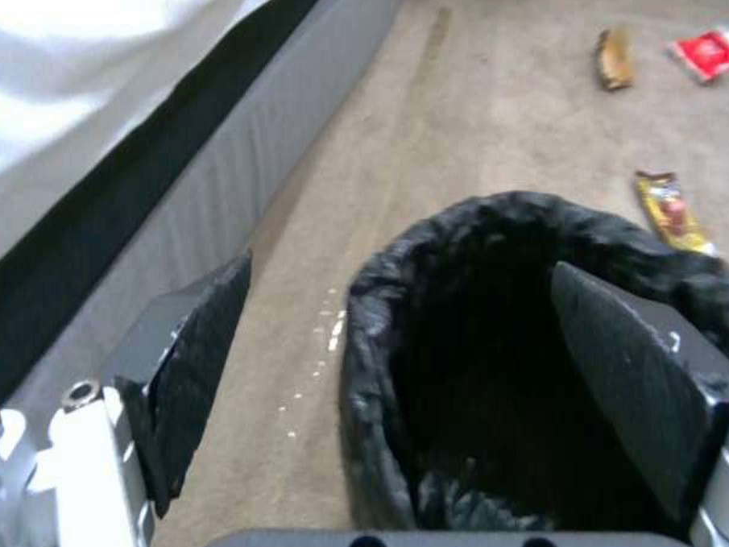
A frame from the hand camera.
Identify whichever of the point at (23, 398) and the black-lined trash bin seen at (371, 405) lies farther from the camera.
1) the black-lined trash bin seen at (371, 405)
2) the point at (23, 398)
2) the point at (23, 398)
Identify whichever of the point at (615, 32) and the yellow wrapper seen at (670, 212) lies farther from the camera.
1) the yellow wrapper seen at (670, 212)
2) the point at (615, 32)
2) the point at (615, 32)
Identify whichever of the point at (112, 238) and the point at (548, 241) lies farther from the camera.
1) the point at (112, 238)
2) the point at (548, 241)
1) the point at (112, 238)
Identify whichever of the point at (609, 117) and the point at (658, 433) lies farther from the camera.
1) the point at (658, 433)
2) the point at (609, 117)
2) the point at (609, 117)
